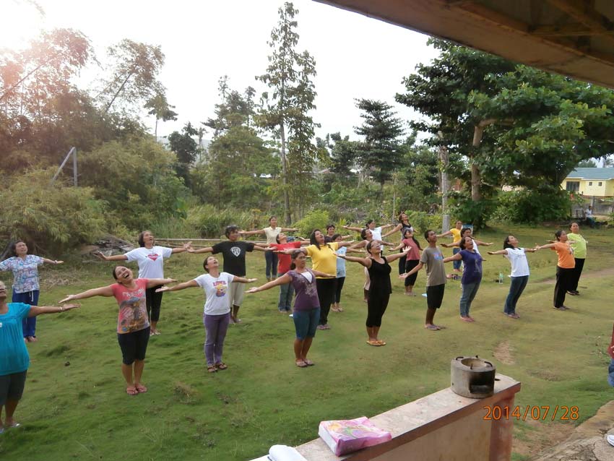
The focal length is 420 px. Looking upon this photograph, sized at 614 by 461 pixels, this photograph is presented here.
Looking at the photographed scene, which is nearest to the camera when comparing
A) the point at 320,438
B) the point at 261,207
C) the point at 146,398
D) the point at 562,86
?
the point at 320,438

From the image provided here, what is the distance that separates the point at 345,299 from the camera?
9.39 m

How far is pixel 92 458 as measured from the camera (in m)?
3.78

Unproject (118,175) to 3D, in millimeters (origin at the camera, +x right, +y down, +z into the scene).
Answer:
(-7432, -2154, 16562)

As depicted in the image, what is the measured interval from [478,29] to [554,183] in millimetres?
17621

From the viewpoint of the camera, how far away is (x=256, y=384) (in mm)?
5266

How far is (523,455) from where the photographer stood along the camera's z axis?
12.8ft

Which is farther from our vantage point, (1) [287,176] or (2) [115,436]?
(1) [287,176]

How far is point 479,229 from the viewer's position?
65.8 feet

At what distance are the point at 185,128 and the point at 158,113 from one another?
16509mm

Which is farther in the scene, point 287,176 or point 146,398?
point 287,176

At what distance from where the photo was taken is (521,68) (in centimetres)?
1645

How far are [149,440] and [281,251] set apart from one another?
379 centimetres

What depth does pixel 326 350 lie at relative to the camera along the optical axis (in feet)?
21.0

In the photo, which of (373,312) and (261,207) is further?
(261,207)

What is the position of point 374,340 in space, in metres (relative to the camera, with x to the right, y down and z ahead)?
(1.07, 1.74, 6.62)

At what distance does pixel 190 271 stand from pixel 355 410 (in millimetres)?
8361

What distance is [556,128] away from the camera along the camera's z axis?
47.9ft

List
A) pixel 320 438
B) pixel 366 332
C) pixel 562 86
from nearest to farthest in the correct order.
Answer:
pixel 320 438, pixel 366 332, pixel 562 86

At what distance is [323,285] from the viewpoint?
662 centimetres

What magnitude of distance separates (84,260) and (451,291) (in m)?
10.3

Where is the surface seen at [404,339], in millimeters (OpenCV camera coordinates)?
(1588, 1789, 6855)

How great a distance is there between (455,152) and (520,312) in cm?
1278
